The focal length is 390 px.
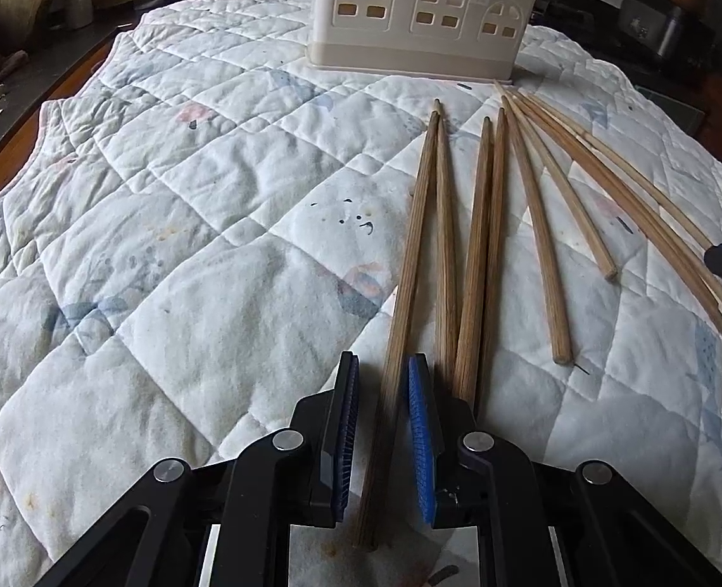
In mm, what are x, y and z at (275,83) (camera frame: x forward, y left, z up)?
(252, 65, 153)

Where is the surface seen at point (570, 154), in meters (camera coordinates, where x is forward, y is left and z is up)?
(0.238, -0.150, 0.098)

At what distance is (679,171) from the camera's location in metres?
0.273

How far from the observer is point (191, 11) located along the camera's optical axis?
39.8 centimetres

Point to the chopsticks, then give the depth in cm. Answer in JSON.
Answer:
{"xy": [479, 243], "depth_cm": 16.6}

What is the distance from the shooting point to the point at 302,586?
0.084 metres

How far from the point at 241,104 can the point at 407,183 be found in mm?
131

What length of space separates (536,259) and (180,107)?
24.0 centimetres

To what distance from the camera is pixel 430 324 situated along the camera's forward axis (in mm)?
144

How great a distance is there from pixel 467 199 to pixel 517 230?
0.030 meters

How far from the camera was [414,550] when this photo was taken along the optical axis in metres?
0.095

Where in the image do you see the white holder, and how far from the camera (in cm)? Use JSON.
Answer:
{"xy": [417, 7], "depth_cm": 23.9}

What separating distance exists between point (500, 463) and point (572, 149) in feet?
0.820

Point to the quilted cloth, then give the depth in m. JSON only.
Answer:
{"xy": [139, 251], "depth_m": 0.149}

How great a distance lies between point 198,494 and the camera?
0.218ft

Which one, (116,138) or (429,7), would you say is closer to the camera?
(116,138)

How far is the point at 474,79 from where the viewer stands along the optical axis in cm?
29.7

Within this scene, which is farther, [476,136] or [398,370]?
[476,136]

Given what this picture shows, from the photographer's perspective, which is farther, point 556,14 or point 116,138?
point 556,14

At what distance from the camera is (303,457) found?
0.247 feet
